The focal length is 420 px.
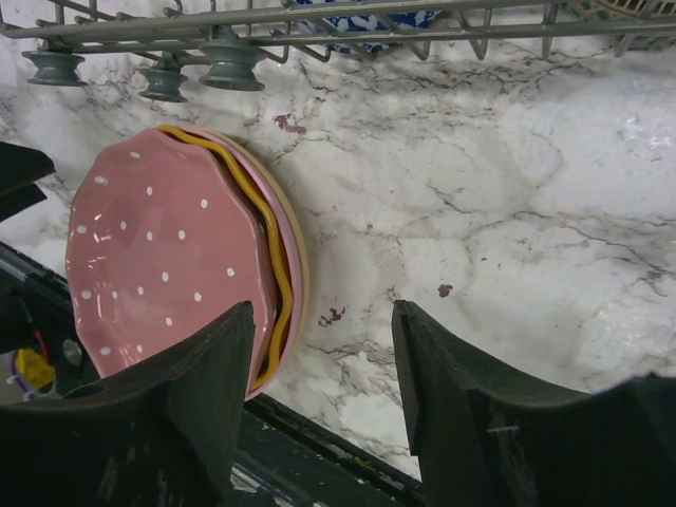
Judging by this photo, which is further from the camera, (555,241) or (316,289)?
(316,289)

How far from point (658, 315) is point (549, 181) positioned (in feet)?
0.284

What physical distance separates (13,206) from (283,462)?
11.46 inches

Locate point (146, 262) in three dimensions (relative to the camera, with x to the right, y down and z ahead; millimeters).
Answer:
(-138, 4, 292)

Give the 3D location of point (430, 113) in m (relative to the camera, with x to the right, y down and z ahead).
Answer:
(0.050, -0.081, 0.233)

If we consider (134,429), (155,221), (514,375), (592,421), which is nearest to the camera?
(592,421)

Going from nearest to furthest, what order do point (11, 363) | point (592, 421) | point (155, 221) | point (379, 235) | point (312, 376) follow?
1. point (592, 421)
2. point (379, 235)
3. point (155, 221)
4. point (312, 376)
5. point (11, 363)

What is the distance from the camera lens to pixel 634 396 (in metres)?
0.032

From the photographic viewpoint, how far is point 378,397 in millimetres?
289

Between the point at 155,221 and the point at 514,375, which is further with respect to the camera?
the point at 155,221

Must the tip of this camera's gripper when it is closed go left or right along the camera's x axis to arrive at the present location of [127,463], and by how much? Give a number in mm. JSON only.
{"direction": "left", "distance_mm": 25}

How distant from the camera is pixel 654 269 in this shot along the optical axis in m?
0.203

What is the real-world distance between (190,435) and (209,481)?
0.059ft

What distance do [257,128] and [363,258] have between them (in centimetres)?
11.6

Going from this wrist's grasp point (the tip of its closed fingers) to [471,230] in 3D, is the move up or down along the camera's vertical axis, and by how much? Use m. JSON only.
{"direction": "up", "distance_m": 0.034}

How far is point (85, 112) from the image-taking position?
14.06 inches

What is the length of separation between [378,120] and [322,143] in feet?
0.131

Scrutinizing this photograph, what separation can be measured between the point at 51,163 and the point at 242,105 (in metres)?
0.124

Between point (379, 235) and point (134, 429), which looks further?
point (379, 235)

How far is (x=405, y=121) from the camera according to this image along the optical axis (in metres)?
0.240

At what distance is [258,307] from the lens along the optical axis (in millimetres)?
241

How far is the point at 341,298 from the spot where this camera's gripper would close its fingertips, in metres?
0.136

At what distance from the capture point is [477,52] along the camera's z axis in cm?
21.5

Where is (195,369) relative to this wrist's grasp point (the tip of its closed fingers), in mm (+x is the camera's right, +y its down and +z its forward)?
(-25, 4, -61)

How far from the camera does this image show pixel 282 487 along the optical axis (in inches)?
13.78

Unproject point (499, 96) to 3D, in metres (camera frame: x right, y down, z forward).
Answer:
(0.083, -0.084, 0.216)

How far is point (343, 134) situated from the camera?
0.847 feet
